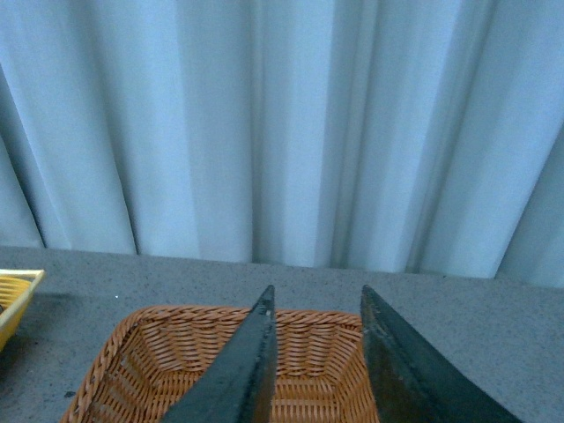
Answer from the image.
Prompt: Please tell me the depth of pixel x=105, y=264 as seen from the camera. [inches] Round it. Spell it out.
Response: Twenty inches.

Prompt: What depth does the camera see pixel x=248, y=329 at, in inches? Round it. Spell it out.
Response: Three inches.

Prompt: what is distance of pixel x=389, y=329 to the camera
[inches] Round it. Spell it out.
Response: Three inches.

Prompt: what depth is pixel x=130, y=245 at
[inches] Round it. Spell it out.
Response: Twenty inches.

